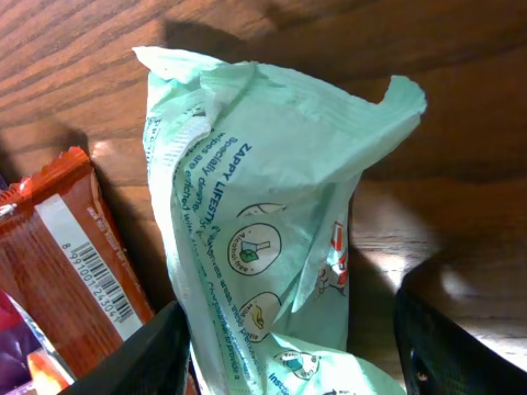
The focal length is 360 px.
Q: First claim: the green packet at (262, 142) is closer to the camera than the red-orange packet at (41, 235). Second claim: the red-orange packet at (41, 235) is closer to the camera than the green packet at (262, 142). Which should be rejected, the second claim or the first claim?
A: the second claim
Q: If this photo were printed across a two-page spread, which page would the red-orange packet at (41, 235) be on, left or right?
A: left
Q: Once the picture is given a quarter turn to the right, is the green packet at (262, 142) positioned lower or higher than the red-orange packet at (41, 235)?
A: lower
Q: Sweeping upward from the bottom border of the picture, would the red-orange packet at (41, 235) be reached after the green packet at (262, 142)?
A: no
